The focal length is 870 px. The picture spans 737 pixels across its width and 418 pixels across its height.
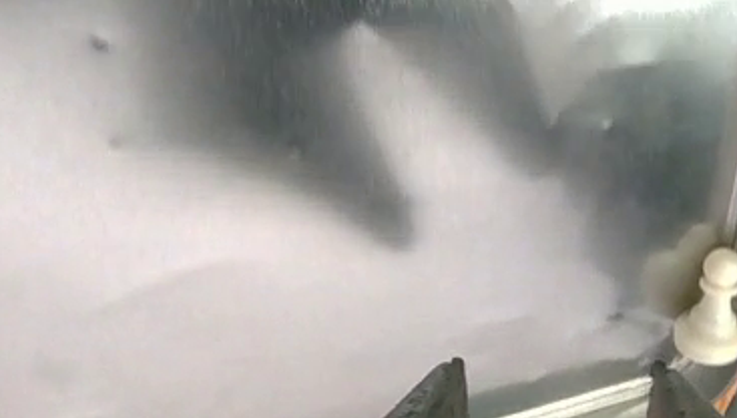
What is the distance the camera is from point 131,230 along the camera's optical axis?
0.141m

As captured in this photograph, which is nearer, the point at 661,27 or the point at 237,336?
the point at 661,27

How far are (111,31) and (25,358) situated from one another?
0.064 metres

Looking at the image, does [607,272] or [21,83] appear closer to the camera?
[21,83]

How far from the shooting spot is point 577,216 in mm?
157

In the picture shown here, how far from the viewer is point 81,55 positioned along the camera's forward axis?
0.395 feet

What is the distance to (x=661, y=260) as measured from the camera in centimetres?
17.0

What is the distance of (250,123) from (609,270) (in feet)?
0.256

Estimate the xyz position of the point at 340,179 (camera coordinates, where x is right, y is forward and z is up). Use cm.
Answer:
(-0.4, 14.1, 0.4)

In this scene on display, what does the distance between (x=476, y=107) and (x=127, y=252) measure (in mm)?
58

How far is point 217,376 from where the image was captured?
16.8cm

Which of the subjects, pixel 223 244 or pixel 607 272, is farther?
pixel 607 272

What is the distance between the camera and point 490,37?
0.128 m

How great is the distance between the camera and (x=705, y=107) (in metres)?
0.144

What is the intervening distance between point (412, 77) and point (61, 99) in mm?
46

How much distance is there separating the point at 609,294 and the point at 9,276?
4.20 inches

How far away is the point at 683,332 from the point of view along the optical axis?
0.180 metres

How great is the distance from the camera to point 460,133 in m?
0.139

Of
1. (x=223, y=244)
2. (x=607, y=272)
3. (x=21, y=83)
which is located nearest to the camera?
(x=21, y=83)

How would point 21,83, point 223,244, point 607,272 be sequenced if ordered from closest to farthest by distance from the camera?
point 21,83 → point 223,244 → point 607,272

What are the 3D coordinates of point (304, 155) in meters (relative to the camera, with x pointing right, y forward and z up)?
(-0.009, 0.137, 0.008)

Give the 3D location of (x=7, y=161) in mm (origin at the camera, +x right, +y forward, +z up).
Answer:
(-47, 129, 6)

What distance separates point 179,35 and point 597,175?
0.236 ft
